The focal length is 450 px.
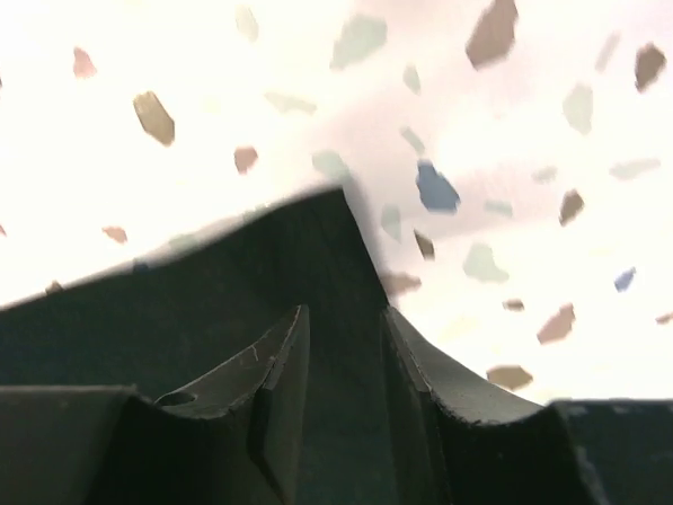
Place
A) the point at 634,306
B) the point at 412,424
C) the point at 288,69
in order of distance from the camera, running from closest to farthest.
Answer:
the point at 412,424 < the point at 288,69 < the point at 634,306

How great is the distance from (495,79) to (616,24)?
0.120ft

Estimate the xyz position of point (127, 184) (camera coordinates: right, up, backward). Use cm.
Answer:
(-8.1, 2.6, -17.3)

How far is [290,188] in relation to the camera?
16.7 centimetres

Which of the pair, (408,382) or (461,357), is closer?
(408,382)

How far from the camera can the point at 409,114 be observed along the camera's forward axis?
0.150 m

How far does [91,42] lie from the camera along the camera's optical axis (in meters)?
0.149

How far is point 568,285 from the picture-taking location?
6.87 inches

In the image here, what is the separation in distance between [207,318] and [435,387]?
0.143m

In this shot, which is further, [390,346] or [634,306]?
[634,306]

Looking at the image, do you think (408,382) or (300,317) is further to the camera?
(300,317)

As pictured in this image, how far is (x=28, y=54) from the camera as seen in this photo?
154mm

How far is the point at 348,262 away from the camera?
180mm

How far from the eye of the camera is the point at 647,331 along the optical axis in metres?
0.181

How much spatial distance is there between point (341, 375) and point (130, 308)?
0.102 m

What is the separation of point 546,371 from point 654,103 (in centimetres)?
11.7

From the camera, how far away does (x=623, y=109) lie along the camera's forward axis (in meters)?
0.141

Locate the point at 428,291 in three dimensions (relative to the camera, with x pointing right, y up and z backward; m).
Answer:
(0.038, -0.016, -0.183)

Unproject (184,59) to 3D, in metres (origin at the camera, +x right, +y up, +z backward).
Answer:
(-0.050, 0.064, -0.149)

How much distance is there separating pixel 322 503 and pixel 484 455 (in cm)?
24.9

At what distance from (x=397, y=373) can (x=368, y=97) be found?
0.093m

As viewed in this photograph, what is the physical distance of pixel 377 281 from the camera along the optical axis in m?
0.183

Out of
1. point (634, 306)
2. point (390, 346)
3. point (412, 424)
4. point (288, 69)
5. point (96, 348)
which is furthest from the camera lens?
point (96, 348)
